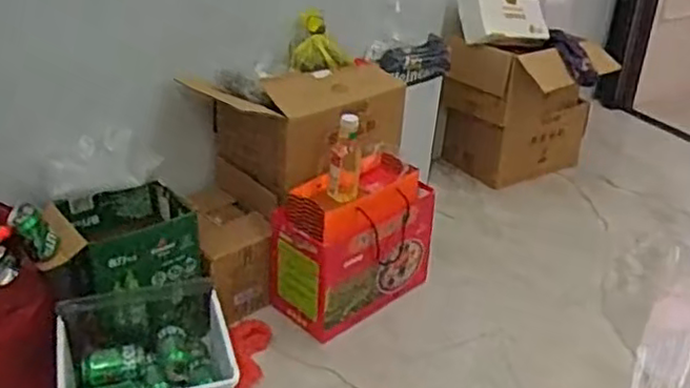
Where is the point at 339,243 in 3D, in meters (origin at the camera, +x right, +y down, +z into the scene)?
(-0.013, 0.109, 1.558)

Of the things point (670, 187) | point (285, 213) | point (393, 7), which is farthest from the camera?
point (670, 187)

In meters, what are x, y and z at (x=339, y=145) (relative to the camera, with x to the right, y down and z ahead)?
(-0.013, -0.111, 1.589)

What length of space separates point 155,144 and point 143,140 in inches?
1.90

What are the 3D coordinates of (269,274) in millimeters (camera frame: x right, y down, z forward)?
(-186, 200, 1740)

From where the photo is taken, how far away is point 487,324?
1725mm

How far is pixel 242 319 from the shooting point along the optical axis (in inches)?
65.93

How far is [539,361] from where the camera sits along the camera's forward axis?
1622 millimetres

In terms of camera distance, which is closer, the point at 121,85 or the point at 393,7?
the point at 121,85

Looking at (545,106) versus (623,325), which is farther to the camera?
(545,106)

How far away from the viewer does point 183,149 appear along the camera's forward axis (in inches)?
65.78

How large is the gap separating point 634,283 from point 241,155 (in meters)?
1.155

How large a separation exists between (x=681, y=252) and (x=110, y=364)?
1606mm

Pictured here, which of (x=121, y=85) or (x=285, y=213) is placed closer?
(x=121, y=85)

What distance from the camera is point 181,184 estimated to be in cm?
169.1

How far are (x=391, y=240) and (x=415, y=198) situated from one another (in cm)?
12.1

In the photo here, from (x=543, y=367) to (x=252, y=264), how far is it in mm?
714

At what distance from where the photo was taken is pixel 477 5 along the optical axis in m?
2.118

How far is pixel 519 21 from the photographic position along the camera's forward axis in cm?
218.2

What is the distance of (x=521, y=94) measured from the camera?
7.159ft

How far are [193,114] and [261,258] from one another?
38.8 centimetres

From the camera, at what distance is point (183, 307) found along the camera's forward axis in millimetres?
1531

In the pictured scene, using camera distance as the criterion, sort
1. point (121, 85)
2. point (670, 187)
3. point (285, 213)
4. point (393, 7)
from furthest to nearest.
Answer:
1. point (670, 187)
2. point (393, 7)
3. point (285, 213)
4. point (121, 85)
